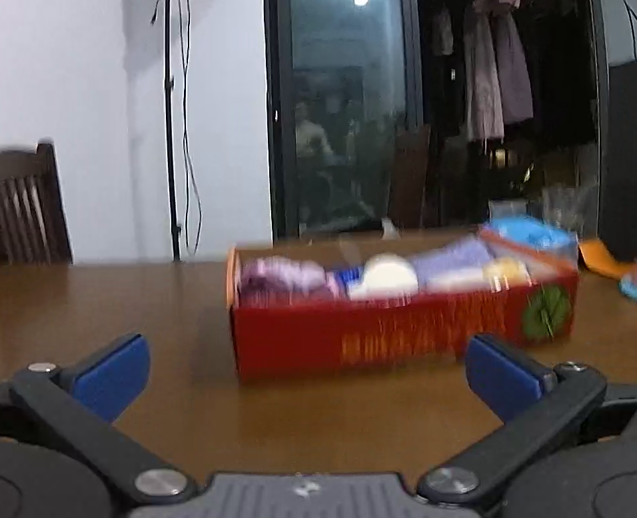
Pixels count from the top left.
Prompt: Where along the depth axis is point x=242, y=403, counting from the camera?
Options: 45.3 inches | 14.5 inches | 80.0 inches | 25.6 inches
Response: 14.5 inches

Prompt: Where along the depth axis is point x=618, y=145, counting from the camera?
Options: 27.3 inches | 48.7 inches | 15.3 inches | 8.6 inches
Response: 27.3 inches

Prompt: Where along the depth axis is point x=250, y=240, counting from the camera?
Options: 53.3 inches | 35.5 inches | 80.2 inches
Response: 80.2 inches

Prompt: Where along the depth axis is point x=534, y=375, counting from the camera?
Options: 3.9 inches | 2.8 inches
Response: 3.9 inches

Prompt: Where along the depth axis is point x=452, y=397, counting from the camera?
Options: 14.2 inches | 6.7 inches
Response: 14.2 inches

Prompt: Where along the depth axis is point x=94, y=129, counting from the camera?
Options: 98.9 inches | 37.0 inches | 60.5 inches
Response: 60.5 inches

